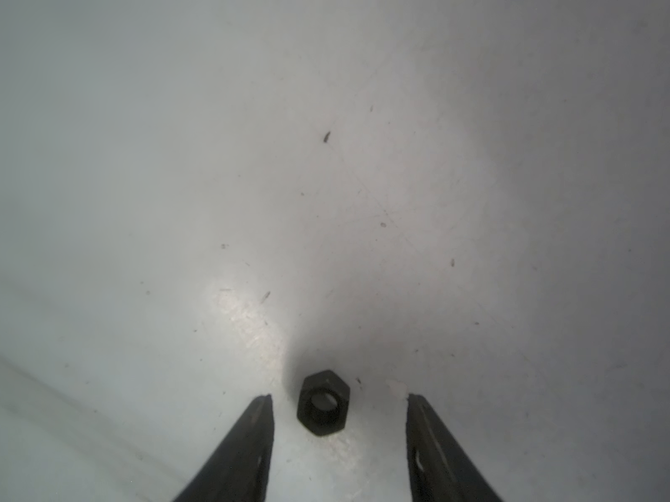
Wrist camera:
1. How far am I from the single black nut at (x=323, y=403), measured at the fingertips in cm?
1.2 centimeters
